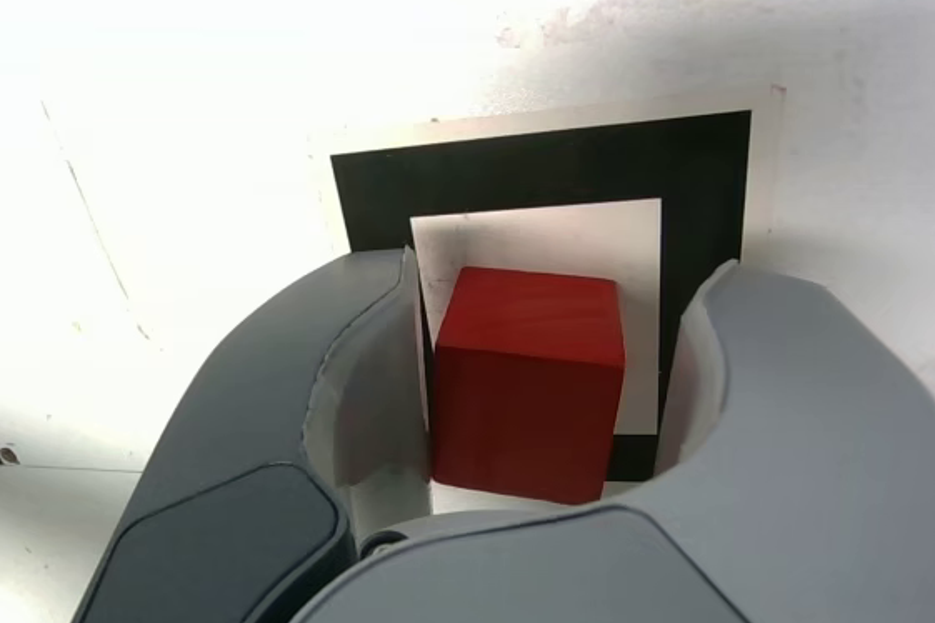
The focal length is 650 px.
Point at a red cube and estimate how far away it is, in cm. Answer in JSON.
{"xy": [530, 347], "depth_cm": 13.5}
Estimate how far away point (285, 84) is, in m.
0.16
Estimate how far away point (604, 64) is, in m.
0.14
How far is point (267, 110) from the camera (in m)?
0.16
